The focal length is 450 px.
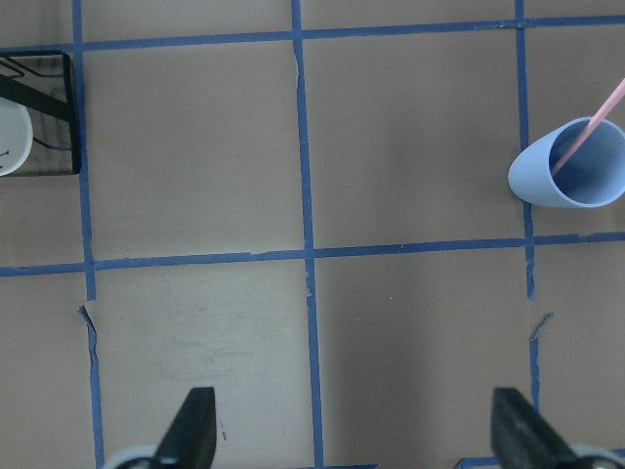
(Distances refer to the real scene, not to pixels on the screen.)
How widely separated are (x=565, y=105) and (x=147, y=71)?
45.5cm

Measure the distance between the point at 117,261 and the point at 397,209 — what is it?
310 mm

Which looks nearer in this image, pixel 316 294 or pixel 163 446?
pixel 163 446

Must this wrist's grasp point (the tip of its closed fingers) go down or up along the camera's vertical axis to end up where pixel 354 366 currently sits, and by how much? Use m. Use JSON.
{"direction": "down", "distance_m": 0.085}

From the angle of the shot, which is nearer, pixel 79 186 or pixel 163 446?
pixel 163 446

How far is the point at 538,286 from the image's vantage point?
0.49m

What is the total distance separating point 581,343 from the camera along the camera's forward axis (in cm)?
49.3

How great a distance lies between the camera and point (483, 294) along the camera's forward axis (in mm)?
493

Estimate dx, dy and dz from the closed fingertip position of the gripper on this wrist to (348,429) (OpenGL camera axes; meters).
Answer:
(0.024, -0.153, -0.333)

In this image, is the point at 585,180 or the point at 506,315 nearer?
the point at 585,180

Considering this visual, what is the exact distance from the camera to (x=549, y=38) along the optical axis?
1.610ft

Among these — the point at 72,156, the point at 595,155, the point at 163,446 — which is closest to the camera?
the point at 163,446

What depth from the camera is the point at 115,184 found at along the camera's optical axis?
19.35 inches

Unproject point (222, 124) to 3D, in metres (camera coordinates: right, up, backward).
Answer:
(-0.101, 0.121, -0.491)

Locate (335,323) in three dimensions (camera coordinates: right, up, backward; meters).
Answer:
(0.022, -0.095, -0.493)

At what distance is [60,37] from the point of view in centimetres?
48.9

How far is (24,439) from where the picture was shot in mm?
493

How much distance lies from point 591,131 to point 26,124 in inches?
19.70

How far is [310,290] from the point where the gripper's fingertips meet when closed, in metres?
0.33

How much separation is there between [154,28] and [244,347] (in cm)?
35.9

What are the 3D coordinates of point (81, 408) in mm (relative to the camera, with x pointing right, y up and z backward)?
(-255, -188, -493)

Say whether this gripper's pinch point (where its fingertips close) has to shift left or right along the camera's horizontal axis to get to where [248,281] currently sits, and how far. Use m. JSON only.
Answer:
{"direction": "left", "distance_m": 0.085}

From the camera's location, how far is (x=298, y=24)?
19.30 inches

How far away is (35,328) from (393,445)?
41.0 cm

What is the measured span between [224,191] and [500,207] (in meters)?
0.30

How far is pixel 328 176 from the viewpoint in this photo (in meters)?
0.49

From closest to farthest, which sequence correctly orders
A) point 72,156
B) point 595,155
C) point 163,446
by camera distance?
1. point 163,446
2. point 595,155
3. point 72,156
